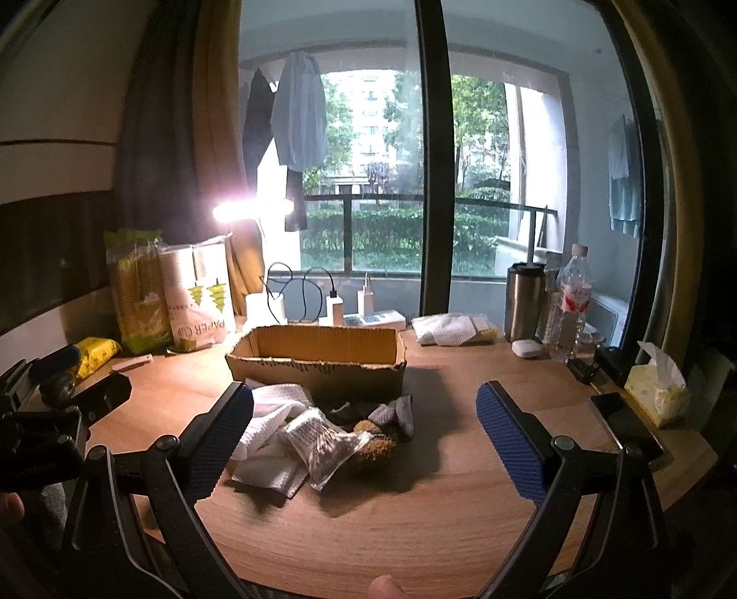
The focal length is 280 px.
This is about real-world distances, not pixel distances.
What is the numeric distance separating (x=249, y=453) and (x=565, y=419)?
409 millimetres

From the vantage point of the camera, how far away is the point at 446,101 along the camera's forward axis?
57.1 cm

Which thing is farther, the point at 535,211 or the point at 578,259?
the point at 535,211

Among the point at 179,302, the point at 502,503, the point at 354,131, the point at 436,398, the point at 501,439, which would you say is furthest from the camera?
the point at 354,131

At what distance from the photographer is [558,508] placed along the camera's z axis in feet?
0.135

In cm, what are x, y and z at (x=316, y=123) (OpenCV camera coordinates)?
(-13.0, -48.7, 66.4)

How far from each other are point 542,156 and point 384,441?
7.663ft

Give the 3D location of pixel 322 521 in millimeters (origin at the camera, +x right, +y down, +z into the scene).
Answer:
(-39, 206, 205)

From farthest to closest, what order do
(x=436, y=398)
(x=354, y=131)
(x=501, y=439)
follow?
(x=354, y=131), (x=436, y=398), (x=501, y=439)

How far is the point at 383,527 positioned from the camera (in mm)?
199

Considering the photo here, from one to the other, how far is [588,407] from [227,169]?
83.7cm

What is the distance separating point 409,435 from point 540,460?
251mm

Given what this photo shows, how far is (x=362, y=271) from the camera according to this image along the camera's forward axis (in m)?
0.788

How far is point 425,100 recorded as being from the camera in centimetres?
58.6

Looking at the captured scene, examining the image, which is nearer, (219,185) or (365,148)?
(219,185)

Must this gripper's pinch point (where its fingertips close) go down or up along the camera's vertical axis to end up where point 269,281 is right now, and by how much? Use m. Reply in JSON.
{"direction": "up", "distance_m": 0.085}

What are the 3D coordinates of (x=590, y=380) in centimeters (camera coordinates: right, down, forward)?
(39.2, 13.8, 36.1)

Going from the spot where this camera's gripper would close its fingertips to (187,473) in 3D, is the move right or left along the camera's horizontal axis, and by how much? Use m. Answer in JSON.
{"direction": "left", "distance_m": 0.051}

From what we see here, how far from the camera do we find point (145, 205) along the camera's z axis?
0.522 metres

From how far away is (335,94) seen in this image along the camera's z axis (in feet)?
2.100

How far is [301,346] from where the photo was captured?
1.627 ft

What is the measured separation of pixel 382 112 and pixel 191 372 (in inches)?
30.36

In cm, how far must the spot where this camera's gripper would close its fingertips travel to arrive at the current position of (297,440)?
19.6

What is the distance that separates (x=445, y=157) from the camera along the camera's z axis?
0.621 meters

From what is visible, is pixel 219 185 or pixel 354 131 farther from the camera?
pixel 354 131

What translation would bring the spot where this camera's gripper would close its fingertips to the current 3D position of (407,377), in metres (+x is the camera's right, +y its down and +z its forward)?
(0.071, 0.090, 0.326)

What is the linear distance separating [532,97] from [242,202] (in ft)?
7.381
